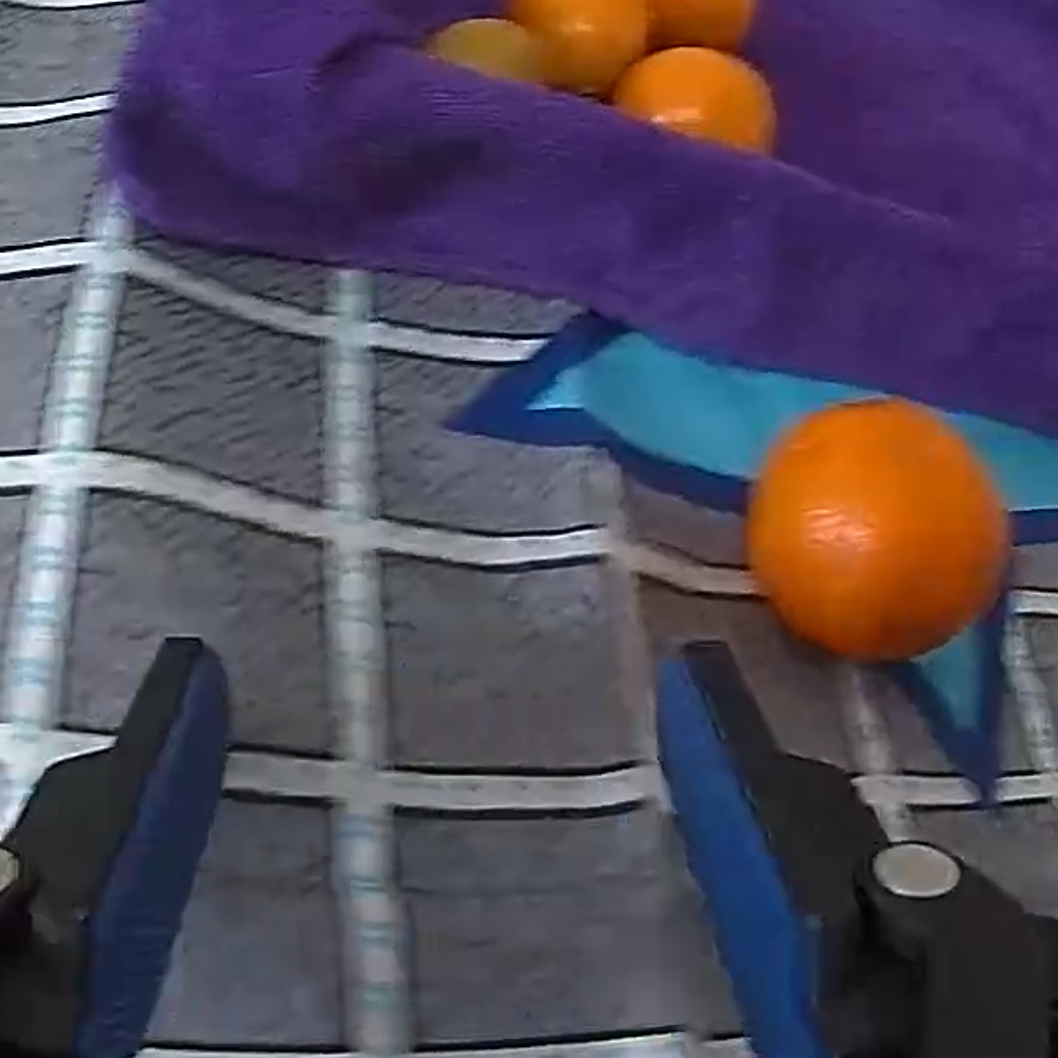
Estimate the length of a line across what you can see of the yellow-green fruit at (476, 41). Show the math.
True size: about 2.1 cm
Edge pixels: (438, 32), (544, 59)
Apparent size = sqrt((544 - 438)^2 + (59 - 32)^2) = 109 px
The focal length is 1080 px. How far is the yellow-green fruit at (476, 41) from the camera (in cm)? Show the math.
Depth = focal length * true size / apparent size = 1080 * 2.1 / 109 = 20.8 cm
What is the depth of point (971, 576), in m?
0.146
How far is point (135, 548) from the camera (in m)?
0.138
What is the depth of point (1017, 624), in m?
0.180
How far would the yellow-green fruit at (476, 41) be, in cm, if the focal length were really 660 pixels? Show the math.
Depth = focal length * true size / apparent size = 660 * 2.1 / 109 = 12.7 cm
